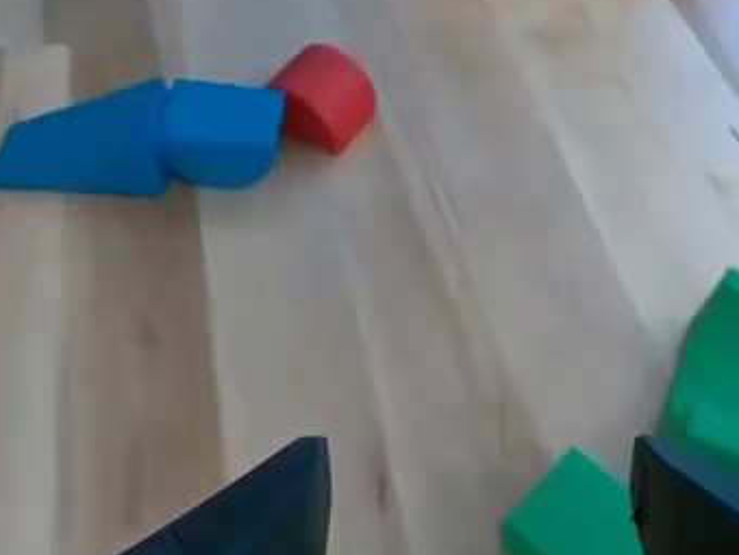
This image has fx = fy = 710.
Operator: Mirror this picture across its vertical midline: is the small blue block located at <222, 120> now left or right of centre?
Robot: Right.
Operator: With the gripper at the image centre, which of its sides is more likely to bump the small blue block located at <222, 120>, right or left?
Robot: Left.
